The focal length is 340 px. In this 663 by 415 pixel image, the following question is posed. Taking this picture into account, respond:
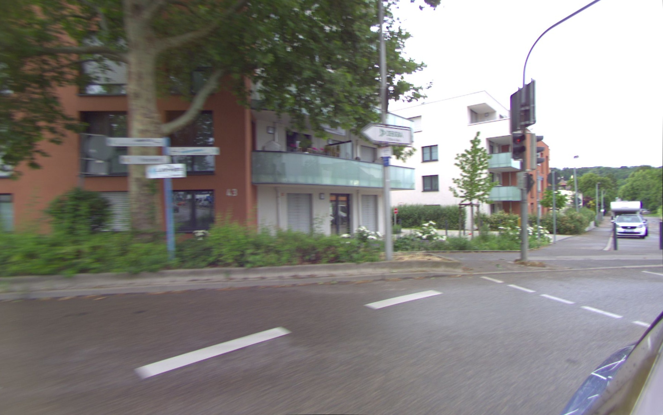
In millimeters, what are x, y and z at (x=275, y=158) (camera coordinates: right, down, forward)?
(-2092, -1757, 13828)

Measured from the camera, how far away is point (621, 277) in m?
6.78

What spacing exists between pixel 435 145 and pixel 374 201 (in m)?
15.3

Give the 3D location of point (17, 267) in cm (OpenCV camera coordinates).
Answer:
(-514, 102, 568)

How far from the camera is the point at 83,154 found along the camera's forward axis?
25.9 feet

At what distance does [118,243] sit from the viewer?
21.1 feet

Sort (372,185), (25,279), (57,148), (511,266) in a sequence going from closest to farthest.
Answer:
(25,279)
(511,266)
(57,148)
(372,185)

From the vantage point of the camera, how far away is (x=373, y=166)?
1803 cm

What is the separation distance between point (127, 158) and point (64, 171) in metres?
8.59

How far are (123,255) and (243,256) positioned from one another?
2239 millimetres

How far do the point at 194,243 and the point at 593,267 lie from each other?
8.93m

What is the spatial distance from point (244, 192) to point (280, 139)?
4237 millimetres

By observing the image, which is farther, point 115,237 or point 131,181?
point 131,181

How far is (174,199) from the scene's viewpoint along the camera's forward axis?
1348cm

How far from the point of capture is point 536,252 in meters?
9.97

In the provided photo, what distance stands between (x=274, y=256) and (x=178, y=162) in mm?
8061

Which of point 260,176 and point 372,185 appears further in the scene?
point 372,185

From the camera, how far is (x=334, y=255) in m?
7.48

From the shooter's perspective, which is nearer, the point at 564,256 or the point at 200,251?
the point at 200,251

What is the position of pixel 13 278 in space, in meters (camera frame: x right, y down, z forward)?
(-5.16, 1.19, 5.63)

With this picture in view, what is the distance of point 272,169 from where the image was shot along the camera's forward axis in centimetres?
1376

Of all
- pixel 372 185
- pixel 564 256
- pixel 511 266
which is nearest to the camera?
pixel 511 266

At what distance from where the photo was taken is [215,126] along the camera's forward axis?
1275 centimetres
